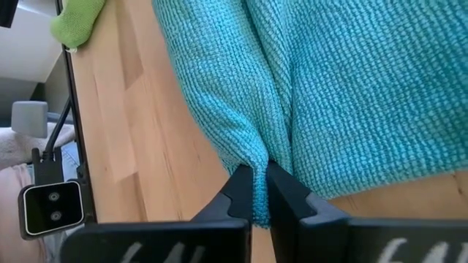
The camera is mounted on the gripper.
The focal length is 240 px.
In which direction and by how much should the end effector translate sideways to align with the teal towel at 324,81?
Right by 2.6 cm
